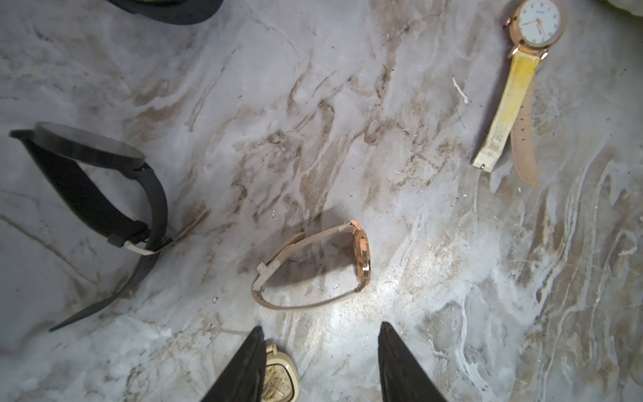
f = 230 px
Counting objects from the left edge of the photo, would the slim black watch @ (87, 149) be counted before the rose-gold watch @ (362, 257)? yes
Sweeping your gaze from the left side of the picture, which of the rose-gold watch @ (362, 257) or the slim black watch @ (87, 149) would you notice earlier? the slim black watch
